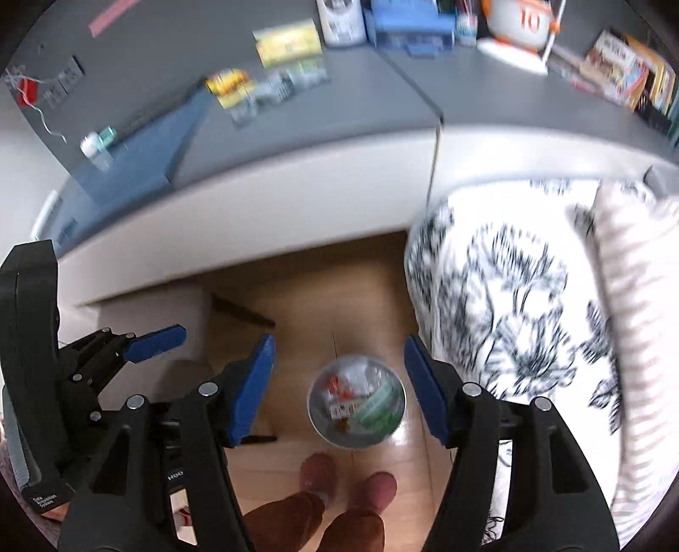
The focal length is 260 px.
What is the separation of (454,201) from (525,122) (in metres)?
0.150

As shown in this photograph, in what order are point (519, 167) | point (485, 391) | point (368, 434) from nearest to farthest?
1. point (485, 391)
2. point (519, 167)
3. point (368, 434)

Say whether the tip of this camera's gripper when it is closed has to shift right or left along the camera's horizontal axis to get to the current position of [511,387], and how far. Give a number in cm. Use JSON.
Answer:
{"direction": "right", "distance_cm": 16.9}

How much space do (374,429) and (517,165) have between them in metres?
0.769

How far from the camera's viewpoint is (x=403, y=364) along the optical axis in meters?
0.812

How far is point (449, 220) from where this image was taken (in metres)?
0.300

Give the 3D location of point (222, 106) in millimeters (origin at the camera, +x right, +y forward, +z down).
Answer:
(-176, 306, -251)

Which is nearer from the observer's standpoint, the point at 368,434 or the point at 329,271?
the point at 368,434

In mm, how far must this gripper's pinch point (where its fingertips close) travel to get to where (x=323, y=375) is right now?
521

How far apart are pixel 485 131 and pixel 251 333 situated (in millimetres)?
956

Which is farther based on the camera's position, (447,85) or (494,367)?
(447,85)

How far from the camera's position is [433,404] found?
7.9 cm

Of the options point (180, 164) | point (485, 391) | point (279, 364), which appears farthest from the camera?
point (279, 364)

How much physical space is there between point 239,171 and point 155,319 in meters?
0.445

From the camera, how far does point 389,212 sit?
356 mm

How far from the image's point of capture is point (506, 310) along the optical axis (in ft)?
0.756

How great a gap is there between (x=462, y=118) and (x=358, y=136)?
119 millimetres

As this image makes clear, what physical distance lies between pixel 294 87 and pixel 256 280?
2.785 feet

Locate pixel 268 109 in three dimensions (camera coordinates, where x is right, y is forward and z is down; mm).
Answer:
(-89, 275, -206)

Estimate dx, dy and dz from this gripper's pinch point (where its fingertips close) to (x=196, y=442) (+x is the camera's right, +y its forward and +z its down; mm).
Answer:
(-39, -79, 8)

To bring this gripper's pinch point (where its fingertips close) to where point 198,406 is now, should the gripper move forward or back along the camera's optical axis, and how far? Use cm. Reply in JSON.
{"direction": "back", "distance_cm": 6.5}

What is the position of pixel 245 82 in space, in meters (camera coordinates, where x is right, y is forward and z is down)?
(-0.166, 0.350, -0.338)

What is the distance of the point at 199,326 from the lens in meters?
0.485

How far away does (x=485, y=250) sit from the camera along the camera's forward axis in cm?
26.5

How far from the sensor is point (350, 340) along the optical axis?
34.39 inches

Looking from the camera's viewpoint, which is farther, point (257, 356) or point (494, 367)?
point (494, 367)

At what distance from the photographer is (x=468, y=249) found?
0.275 m
